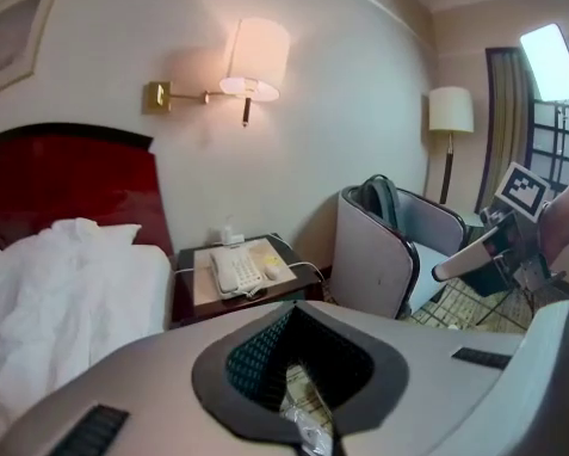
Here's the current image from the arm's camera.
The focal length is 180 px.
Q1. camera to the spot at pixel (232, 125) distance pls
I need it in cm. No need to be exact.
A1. 73 cm

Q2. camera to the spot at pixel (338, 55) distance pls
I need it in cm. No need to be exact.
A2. 77 cm

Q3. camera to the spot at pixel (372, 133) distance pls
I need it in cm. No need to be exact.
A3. 109 cm

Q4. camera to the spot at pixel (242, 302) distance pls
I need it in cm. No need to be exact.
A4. 56 cm

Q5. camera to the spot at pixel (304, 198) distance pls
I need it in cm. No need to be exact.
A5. 105 cm

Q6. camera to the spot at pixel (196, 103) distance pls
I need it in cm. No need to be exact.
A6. 63 cm

